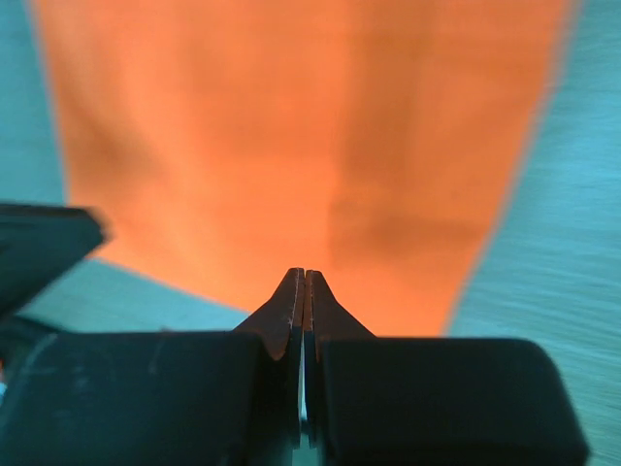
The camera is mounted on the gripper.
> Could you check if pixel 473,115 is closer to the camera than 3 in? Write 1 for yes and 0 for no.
0
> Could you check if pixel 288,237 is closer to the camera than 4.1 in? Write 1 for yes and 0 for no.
0
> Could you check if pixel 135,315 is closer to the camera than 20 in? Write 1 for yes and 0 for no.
1
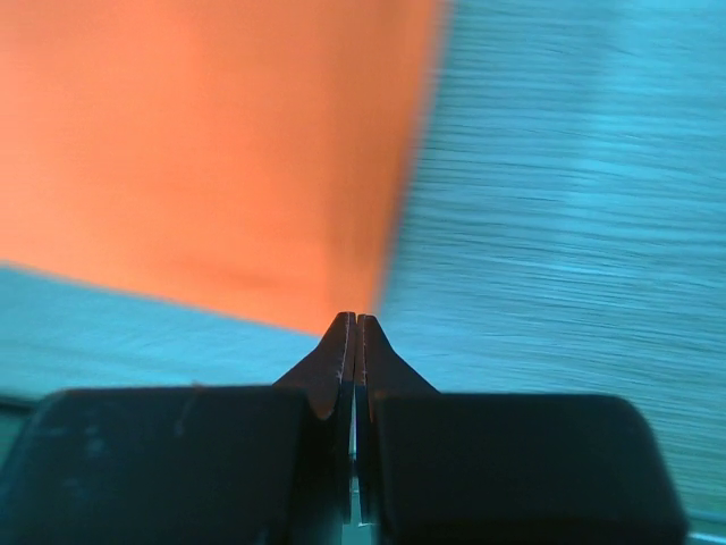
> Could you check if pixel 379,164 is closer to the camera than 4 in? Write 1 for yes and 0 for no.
0
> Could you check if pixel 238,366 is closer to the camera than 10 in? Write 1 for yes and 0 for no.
1
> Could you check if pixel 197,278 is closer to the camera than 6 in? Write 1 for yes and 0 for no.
0
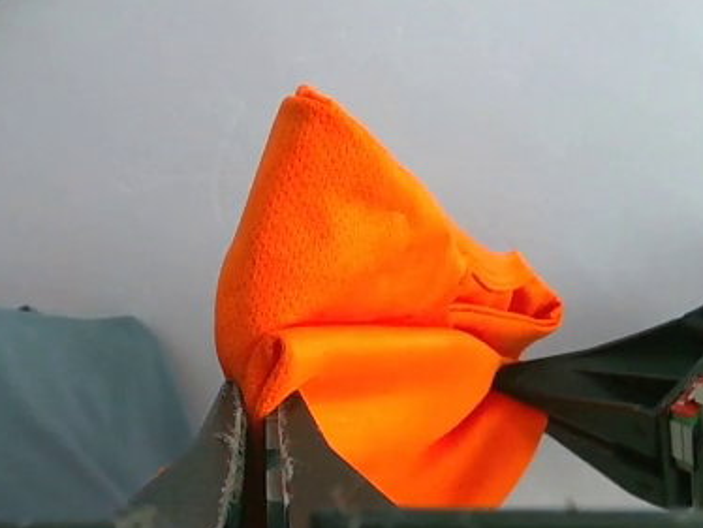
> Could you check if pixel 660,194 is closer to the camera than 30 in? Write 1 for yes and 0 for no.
1
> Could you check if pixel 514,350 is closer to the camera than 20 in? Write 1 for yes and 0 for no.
1
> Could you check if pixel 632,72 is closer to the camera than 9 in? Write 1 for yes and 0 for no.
0
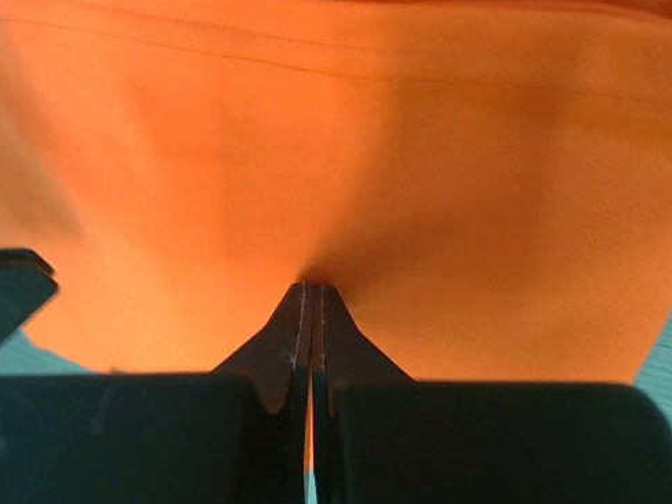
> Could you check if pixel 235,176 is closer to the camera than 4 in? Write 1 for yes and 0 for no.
0
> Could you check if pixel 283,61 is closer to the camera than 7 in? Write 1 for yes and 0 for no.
1
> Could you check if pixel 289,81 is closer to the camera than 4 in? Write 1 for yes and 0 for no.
0
